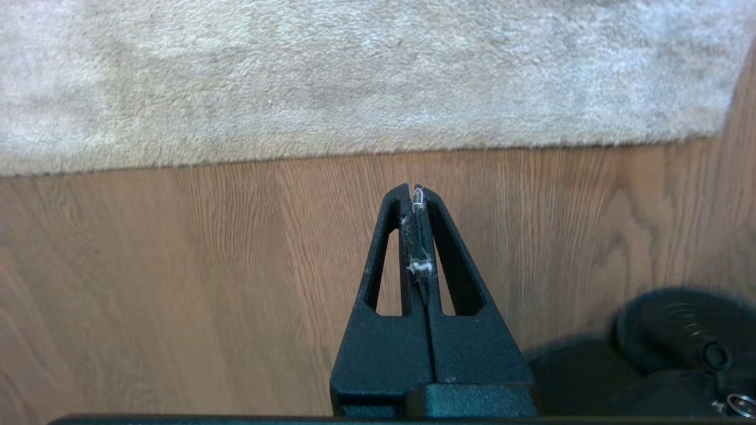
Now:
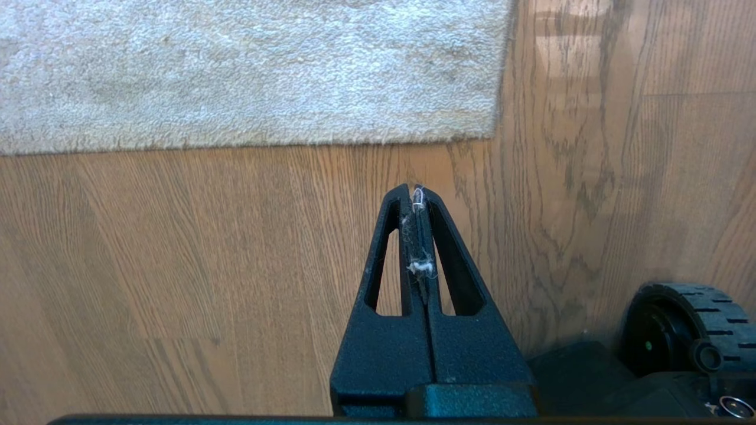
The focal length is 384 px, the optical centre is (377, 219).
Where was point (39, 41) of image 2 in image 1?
[268, 48]
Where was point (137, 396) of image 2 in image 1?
[292, 403]
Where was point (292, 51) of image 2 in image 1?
[530, 52]
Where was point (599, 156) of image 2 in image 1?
out of view
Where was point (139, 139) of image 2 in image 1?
[351, 144]
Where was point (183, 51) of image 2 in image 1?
[415, 53]
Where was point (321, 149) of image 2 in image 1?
[537, 152]
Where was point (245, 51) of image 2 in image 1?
[480, 53]
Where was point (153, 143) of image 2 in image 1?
[365, 148]
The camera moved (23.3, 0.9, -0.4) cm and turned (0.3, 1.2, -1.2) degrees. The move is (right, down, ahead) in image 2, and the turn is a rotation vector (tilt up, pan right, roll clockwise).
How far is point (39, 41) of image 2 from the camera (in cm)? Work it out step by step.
In image 1: (268, 48)
Lens distortion: small
With the camera's turn undone = (268, 48) rotated by (-0.3, -1.2, 1.2) degrees = (263, 47)
Shift in x = 263 - 39 = 224 px
Pixels from centre = 263 - 377 = -114 px
Depth = (focal length · move right - pixels from centre · move ahead) / shift = (384 · 23.3 - (-114) · (-0.4)) / 224 = (8947.2 - 45.6) / 224 = 8901.6 / 224 = 39.7 cm
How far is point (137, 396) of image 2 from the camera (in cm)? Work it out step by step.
In image 1: (292, 403)
Lens distortion: small
With the camera's turn undone = (292, 403) rotated by (-0.3, -1.2, 1.2) degrees = (279, 404)
Shift in x = 279 - 137 = 142 px
Pixels from centre = 279 - 377 = -98 px
Depth = (focal length · move right - pixels from centre · move ahead) / shift = (384 · 23.3 - (-98) · (-0.4)) / 142 = (8947.2 - 39.2) / 142 = 8908 / 142 = 62.7 cm
